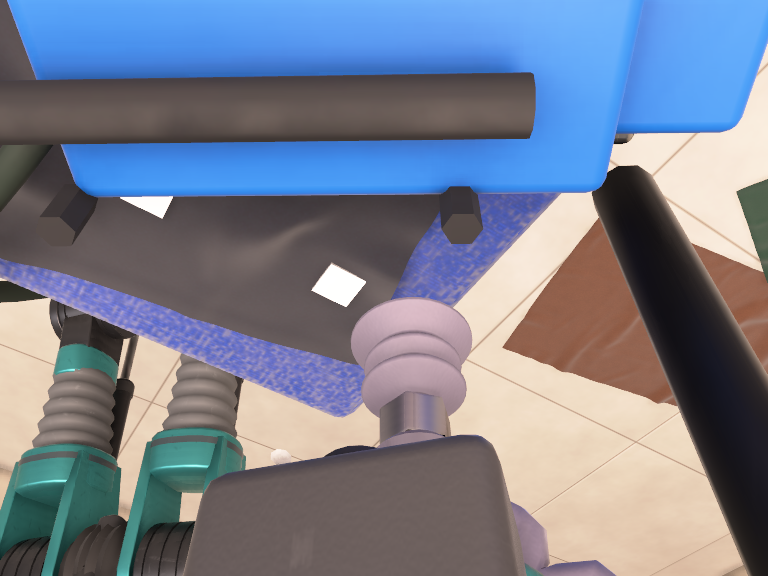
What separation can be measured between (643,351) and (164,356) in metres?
1.194

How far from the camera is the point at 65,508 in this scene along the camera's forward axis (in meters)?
0.765

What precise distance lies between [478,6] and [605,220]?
0.178m

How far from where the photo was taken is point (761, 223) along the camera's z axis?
1364 mm

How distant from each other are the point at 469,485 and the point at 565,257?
143.0cm

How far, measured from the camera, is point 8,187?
0.993 feet

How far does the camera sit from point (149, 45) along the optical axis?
0.231m

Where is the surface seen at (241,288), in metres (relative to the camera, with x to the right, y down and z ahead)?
(-0.087, 0.000, 0.399)

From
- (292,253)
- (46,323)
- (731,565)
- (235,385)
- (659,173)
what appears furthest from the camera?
(731,565)

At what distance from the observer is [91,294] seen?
406 mm

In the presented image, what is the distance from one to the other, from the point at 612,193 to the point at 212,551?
34.2 cm

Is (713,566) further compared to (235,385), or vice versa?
(713,566)

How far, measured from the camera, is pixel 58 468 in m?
0.792

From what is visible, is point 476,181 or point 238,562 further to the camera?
point 476,181

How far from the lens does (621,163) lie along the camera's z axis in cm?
128.6

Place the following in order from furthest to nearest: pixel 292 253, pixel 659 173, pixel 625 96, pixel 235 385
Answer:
pixel 659 173, pixel 235 385, pixel 292 253, pixel 625 96

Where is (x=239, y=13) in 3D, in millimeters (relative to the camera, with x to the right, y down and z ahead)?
(-49, -93, 223)

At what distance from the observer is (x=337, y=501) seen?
0.063 m

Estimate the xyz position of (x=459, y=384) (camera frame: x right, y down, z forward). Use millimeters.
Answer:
(14, 18, 122)

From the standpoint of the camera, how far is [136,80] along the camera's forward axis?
0.218m

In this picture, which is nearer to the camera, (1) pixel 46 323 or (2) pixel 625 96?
(2) pixel 625 96

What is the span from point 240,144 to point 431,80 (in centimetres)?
8.3

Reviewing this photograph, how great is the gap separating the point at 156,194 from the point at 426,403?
0.195 metres
